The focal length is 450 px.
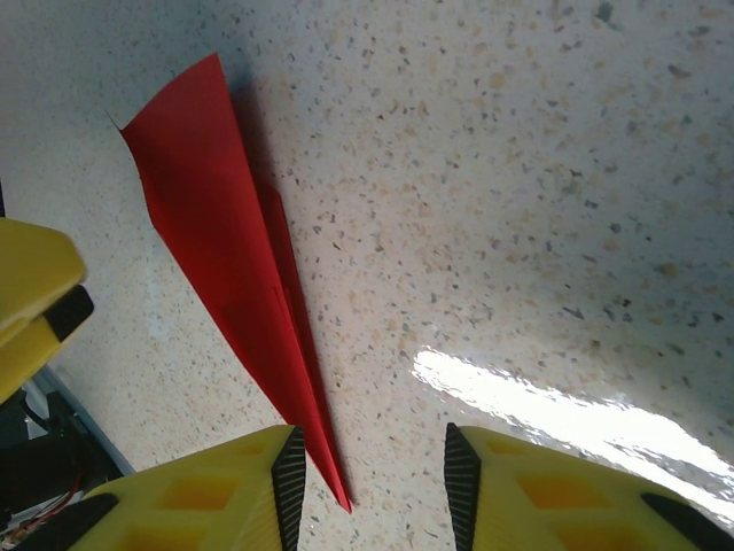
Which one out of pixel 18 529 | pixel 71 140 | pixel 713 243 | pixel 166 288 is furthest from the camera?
pixel 18 529

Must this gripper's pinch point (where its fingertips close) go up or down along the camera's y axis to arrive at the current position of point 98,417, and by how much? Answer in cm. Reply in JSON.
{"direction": "down", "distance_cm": 9.6}

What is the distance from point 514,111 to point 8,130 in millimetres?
610

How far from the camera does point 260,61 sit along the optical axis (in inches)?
7.14

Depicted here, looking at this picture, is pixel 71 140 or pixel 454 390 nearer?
pixel 454 390

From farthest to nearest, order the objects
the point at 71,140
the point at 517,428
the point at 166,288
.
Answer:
the point at 71,140, the point at 166,288, the point at 517,428

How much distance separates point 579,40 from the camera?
0.335 ft

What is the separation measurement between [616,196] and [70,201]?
0.43 meters

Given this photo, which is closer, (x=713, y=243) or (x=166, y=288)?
(x=713, y=243)

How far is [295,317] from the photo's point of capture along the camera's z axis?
0.606ft

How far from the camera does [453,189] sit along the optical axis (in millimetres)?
130

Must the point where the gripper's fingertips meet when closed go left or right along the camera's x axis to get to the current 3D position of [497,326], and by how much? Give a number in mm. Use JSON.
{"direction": "right", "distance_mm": 35}

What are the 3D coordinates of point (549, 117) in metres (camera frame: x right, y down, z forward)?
(0.044, -0.040, 0.109)

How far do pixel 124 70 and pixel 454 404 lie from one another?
27.6 centimetres

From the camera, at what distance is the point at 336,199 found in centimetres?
16.3

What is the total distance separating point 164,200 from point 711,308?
0.691 ft

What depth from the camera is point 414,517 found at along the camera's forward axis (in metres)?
0.16

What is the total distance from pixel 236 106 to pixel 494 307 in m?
0.14

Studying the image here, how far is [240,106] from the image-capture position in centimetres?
19.6

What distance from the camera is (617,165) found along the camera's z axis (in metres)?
0.10

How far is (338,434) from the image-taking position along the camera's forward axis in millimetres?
182

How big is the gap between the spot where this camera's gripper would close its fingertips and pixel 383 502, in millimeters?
91

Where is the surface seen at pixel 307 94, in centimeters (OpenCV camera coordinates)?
(-2.2, -6.8, 16.5)

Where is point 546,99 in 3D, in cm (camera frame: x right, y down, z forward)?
(4.3, -4.4, 10.9)

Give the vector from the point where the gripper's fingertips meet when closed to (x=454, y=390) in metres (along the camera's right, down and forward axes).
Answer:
(0.025, 0.000, 0.047)

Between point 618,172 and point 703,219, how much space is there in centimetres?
2.0

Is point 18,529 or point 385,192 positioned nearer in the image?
point 385,192
